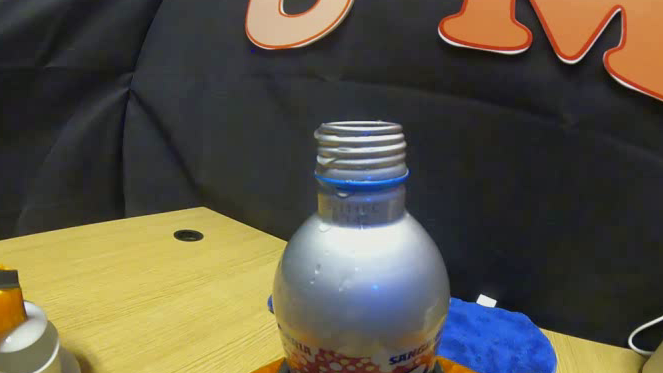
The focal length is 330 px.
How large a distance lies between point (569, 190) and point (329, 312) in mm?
371

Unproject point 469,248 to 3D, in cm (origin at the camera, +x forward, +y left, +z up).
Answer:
(40.4, -18.9, -9.3)

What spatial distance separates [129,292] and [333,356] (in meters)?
0.396

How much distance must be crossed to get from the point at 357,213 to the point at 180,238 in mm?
580

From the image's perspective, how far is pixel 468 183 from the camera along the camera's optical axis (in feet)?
1.274

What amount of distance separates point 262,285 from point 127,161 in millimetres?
707

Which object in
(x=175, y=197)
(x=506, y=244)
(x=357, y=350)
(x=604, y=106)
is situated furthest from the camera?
(x=175, y=197)

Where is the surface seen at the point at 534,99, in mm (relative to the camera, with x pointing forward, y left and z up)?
(313, -234, 126)

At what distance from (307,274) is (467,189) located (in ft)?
1.163

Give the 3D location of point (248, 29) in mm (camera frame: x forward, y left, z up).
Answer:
(573, 173, 368)

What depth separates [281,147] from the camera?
1.885 ft

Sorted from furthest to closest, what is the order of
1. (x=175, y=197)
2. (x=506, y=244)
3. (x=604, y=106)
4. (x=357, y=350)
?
(x=175, y=197) → (x=506, y=244) → (x=604, y=106) → (x=357, y=350)

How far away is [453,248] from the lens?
0.419 metres

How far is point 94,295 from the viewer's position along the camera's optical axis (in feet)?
1.055

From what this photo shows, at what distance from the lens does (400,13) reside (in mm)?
387

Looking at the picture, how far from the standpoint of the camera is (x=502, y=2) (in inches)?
11.80

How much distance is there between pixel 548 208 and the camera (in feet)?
1.091

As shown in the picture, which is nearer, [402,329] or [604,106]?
[402,329]

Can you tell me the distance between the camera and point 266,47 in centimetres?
54.7

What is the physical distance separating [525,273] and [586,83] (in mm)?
294

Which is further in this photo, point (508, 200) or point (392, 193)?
point (508, 200)

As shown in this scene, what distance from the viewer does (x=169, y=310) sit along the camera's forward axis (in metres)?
0.329
